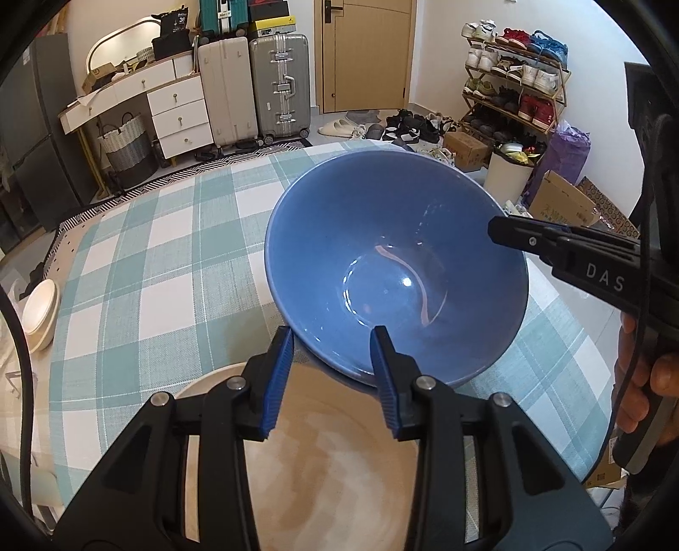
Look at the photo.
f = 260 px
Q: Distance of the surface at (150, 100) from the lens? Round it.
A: 124 cm.
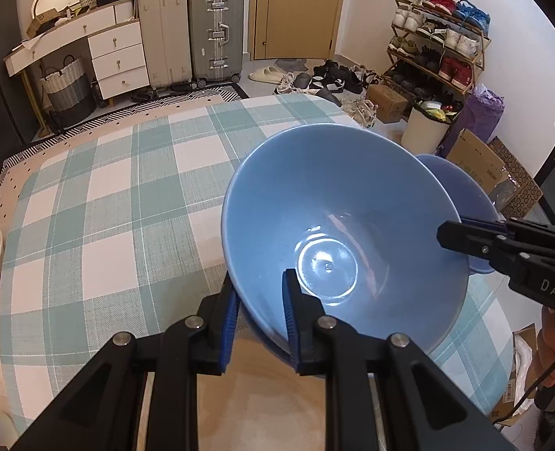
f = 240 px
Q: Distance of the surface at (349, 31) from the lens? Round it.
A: 213 cm.
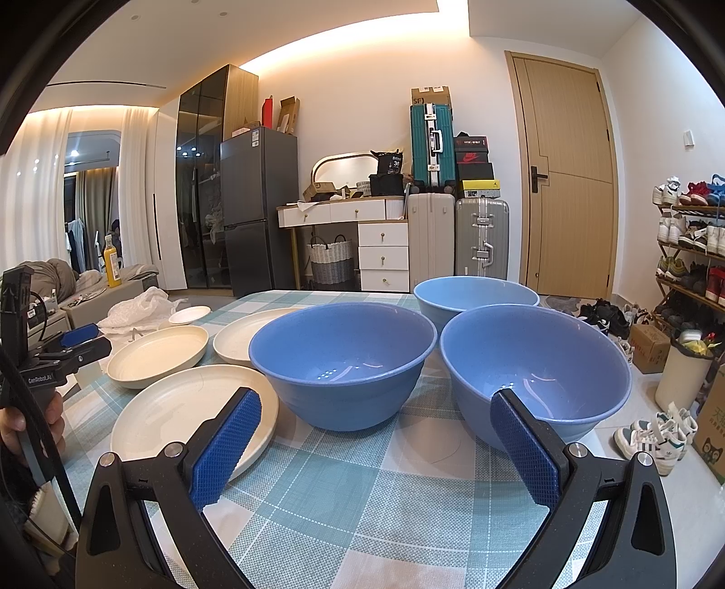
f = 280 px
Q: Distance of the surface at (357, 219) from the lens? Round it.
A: 201 cm.
